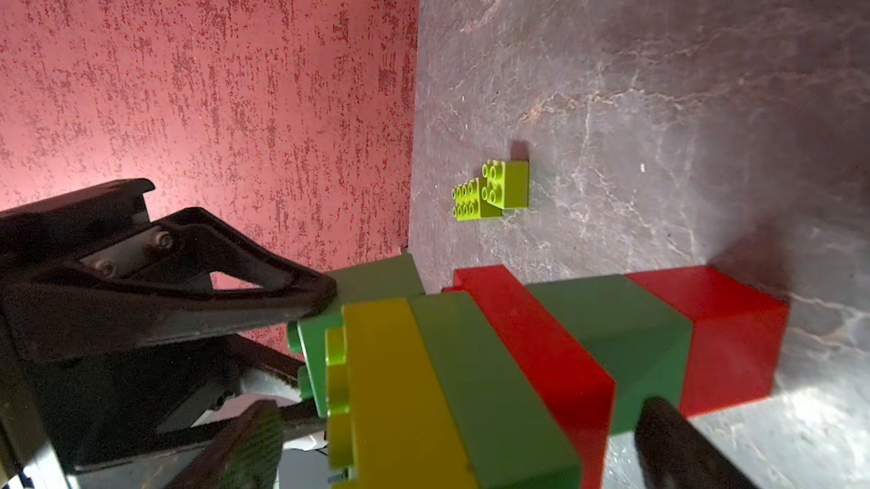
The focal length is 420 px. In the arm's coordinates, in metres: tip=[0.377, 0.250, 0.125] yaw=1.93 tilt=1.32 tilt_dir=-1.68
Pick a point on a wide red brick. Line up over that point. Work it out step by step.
Wide red brick: pixel (534, 342)
Going straight down, the gripper lands at: (813, 373)
Offset right in the image ≈ -0.005 m
Offset up in the image ≈ 0.015 m
Image right, in the arm's axes = (cos(yaw), sin(yaw)) = (cos(1.93), sin(1.93)) = (-0.352, 0.936)
Image up, in the arm's axes = (-sin(yaw), cos(yaw)) = (-0.936, -0.352)
Move = offset right × image right + offset up × image up = -0.005 × (-0.352, 0.936) + 0.015 × (-0.936, -0.352) = (-0.012, -0.010) m
New position = tip + move = (0.377, 0.250) + (-0.012, -0.010) = (0.365, 0.240) m
Distance to move = √((-0.012)² + (-0.010)²) = 0.016 m
Lined up already (within 0.02 m)? 0.016 < 0.02, so yes
